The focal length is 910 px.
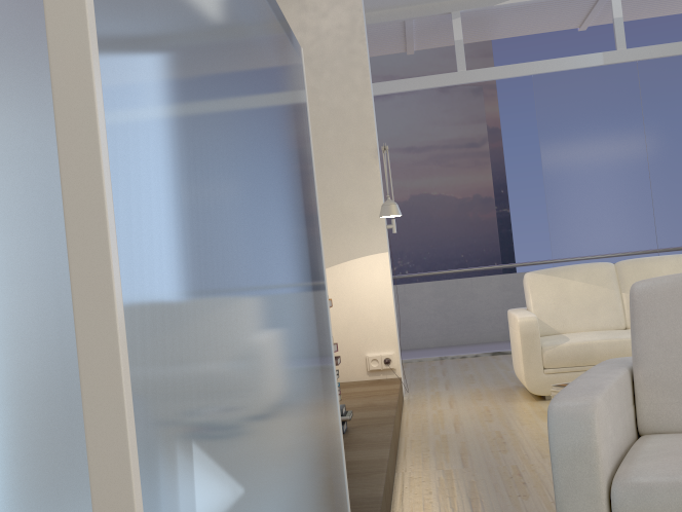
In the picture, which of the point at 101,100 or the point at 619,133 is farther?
the point at 619,133

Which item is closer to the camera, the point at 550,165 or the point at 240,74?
the point at 240,74

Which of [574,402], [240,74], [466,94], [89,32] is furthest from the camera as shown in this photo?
[466,94]

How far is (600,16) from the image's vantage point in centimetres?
1033

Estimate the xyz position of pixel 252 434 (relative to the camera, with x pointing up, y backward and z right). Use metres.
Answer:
(-0.24, -1.21, -0.12)

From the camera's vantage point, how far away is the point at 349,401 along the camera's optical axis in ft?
18.8

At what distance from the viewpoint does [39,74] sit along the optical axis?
73 cm

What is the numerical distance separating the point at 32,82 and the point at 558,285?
246 inches

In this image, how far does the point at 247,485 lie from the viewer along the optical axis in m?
1.14

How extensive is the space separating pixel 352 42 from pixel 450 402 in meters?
2.71

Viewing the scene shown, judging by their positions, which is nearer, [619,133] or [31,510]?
[31,510]

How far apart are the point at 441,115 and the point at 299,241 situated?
14.1 metres

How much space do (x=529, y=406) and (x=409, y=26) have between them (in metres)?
5.08

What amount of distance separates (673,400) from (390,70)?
43.8ft

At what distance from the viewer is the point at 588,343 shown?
6.07 meters

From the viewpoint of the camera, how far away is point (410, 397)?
682 centimetres

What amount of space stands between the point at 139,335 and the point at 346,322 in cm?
602

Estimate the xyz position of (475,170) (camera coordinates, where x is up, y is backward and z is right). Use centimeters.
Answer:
(149, -1608, 232)

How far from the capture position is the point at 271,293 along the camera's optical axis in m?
1.49

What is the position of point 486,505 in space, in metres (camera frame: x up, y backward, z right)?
(-0.98, -3.63, 0.57)

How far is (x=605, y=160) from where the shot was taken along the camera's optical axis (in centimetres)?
918

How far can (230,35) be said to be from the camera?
136 cm

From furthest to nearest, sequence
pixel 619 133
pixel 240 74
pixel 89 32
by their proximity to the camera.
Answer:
pixel 619 133 > pixel 240 74 > pixel 89 32
